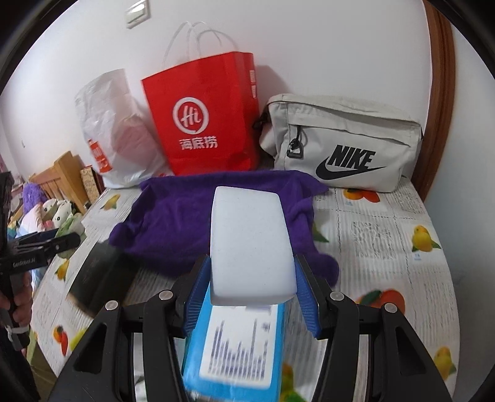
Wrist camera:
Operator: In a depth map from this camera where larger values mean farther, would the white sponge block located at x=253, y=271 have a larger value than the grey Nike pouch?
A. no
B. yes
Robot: A.
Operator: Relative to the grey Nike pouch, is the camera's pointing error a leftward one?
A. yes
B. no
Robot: A.
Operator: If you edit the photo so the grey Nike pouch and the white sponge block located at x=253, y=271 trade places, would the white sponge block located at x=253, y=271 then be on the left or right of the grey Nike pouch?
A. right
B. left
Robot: A.
